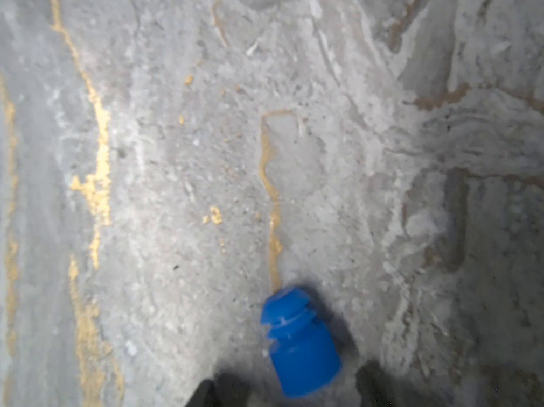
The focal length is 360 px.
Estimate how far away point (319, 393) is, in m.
0.10
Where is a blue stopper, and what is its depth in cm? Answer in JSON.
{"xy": [304, 354], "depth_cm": 8.7}
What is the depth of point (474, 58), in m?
0.09
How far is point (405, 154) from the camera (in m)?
0.09
